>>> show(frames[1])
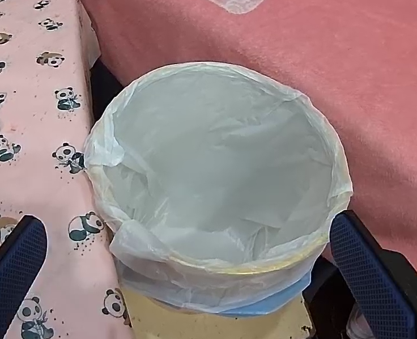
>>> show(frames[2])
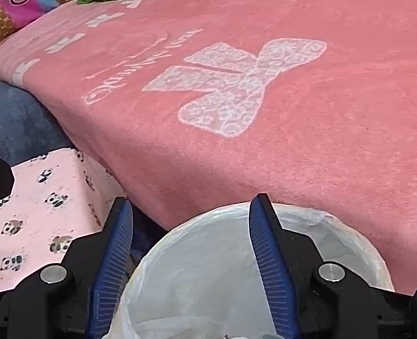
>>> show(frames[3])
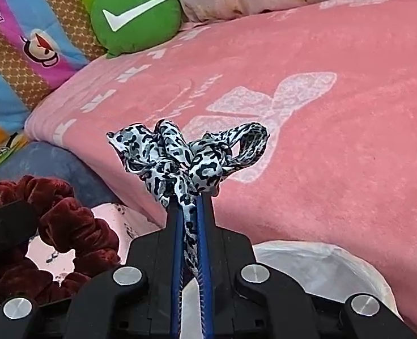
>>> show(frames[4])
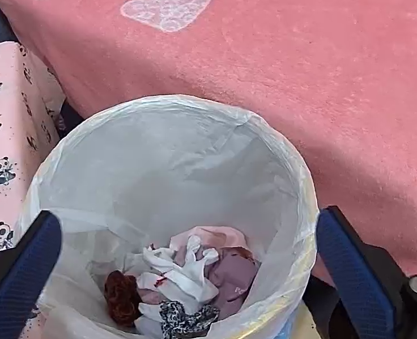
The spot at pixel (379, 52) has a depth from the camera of 34 cm.
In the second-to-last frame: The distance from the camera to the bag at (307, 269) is 38 cm.
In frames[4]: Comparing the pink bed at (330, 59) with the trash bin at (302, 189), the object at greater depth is the pink bed.
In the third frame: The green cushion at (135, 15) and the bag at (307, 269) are 110 cm apart.
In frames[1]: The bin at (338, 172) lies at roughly 32 cm from the camera.
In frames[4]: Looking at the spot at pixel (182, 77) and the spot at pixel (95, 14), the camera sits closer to the spot at pixel (182, 77).
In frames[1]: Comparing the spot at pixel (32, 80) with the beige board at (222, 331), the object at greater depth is the beige board at (222, 331).
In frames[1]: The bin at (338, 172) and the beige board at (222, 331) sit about 27 cm from each other.
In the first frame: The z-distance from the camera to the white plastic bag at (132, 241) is 24 cm.
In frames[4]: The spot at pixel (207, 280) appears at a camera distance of 39 cm.
